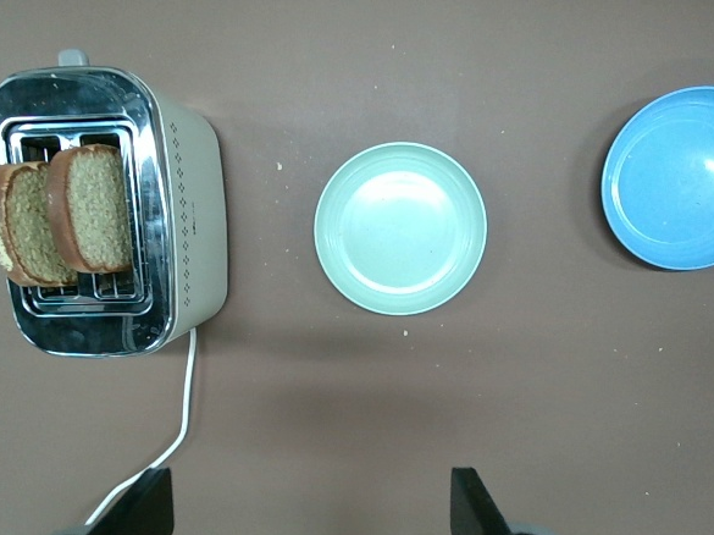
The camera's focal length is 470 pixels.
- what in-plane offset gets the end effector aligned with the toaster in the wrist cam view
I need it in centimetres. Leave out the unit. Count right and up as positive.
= -21.8, 20.2
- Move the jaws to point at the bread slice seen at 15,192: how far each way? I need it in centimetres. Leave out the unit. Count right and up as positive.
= -25.0, 12.8
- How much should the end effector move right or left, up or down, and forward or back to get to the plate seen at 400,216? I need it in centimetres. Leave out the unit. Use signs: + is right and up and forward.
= 7.8, 12.4, 41.1
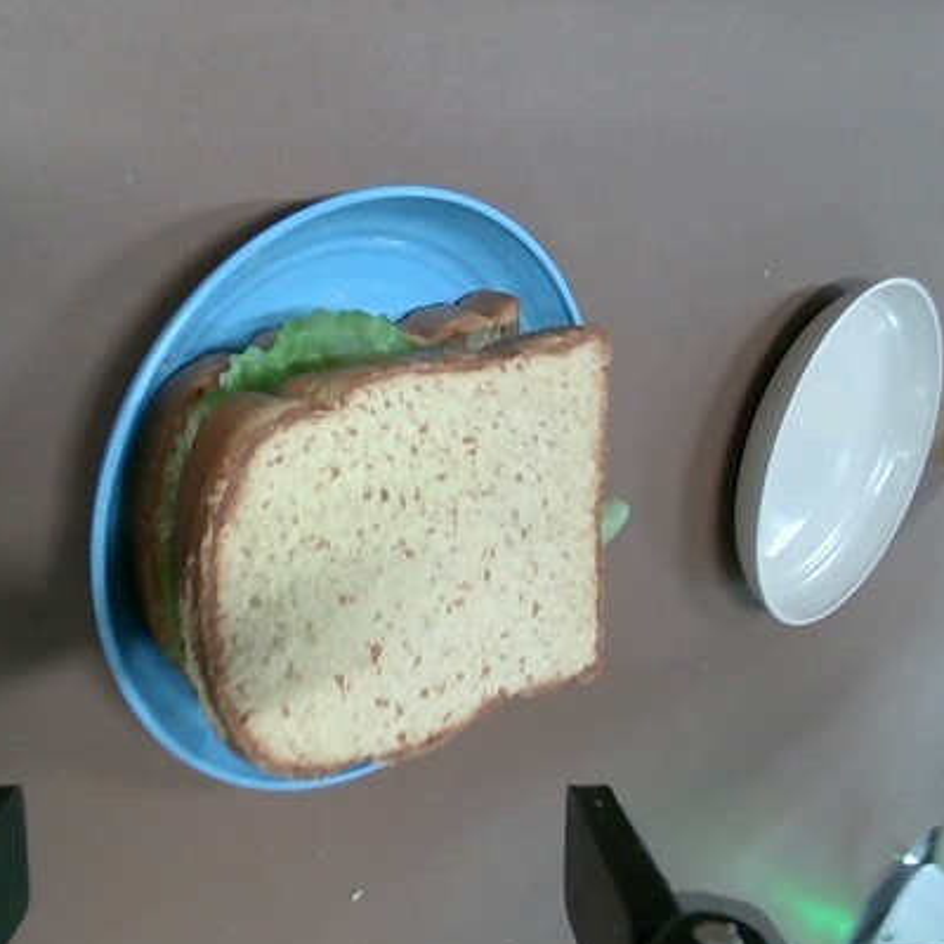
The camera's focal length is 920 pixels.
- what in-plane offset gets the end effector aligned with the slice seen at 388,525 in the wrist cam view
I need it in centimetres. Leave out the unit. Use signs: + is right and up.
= 1.8, 3.7
